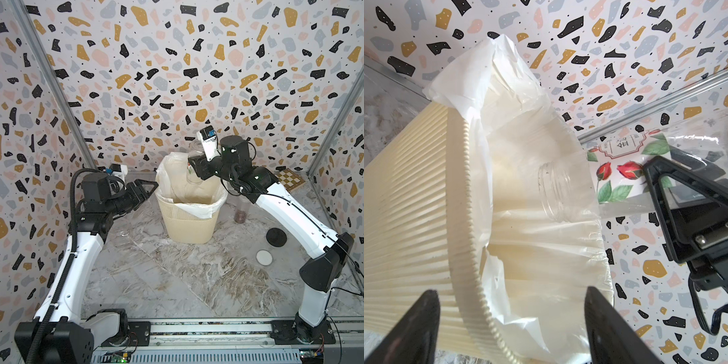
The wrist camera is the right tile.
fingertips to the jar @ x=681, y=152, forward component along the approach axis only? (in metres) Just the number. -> 0.121
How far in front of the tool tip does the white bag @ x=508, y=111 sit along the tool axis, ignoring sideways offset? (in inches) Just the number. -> 7.2
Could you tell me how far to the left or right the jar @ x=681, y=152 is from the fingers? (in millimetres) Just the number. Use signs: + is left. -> -148
